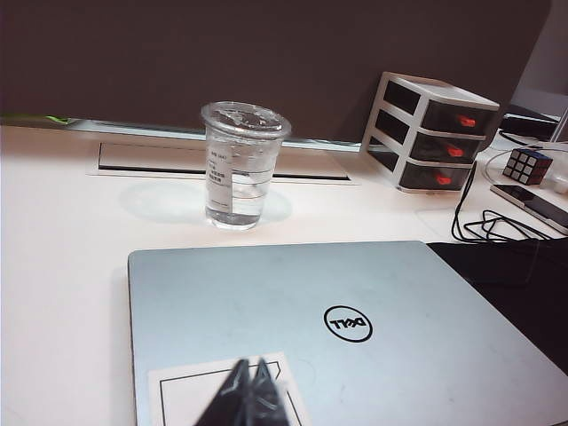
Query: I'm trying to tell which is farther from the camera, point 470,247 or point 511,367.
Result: point 470,247
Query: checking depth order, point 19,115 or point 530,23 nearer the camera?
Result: point 19,115
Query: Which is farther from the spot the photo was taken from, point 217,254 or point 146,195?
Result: point 146,195
